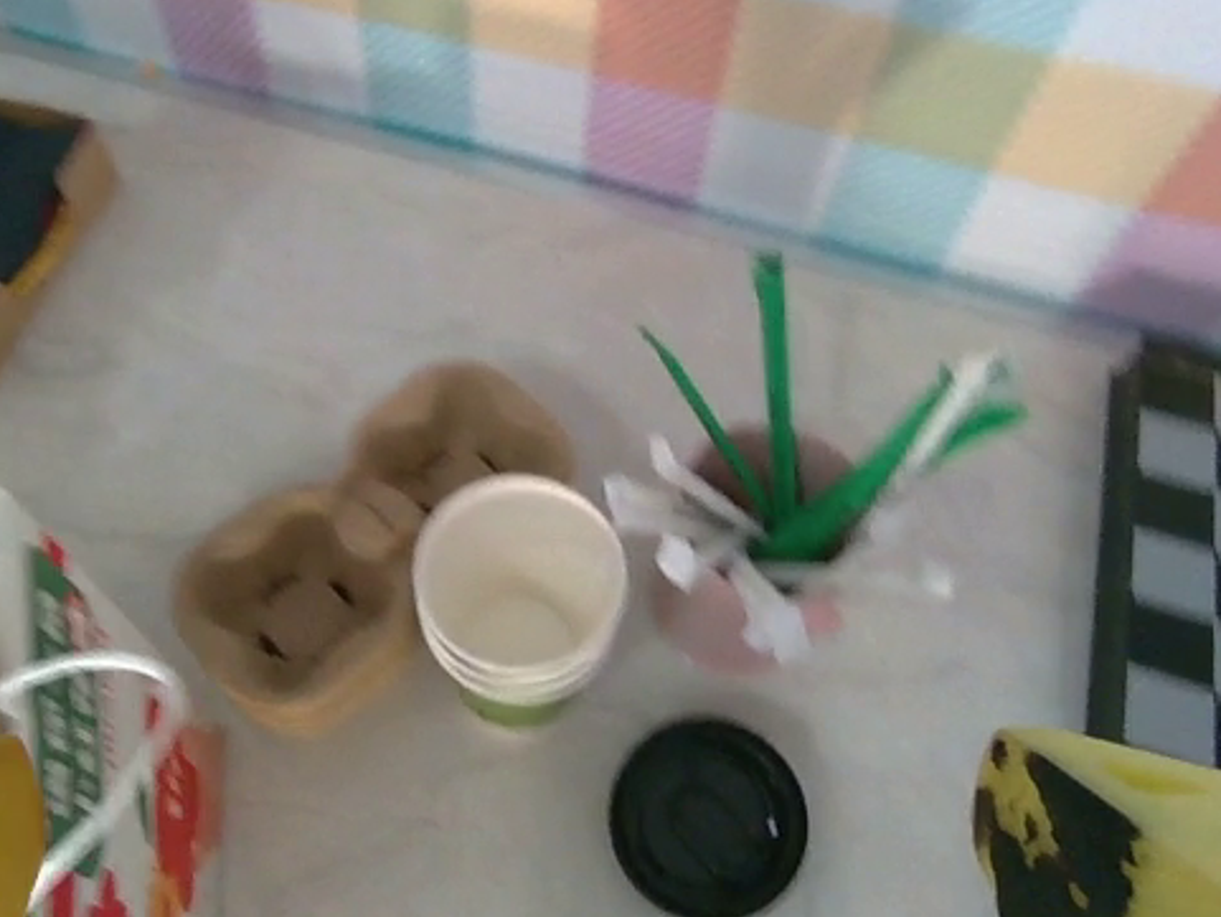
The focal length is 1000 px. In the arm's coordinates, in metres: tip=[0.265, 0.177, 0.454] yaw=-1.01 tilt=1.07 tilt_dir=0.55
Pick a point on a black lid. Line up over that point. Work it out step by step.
Black lid: at (712, 824)
Where the gripper would land: below the picture
Offset right in the picture: about 0.105 m
Offset up in the picture: about 0.085 m
Picture right, in the arm's axes = (cos(yaw), sin(yaw)) = (cos(-1.01), sin(-1.01)) = (0.532, -0.847)
Picture up, in the arm's axes = (-sin(yaw), cos(yaw)) = (0.847, 0.532)
Move = offset right * picture right + offset up * picture up = 0.105 * (0.532, -0.847) + 0.085 * (0.847, 0.532) = (0.128, -0.044) m
New position = tip + move = (0.265, 0.177) + (0.128, -0.044) = (0.393, 0.133) m
Length of the move = sqrt(0.128^2 + (-0.044)^2) = 0.135 m
Lined up to begin with (within 0.02 m)? 0.135 >= 0.02, so no
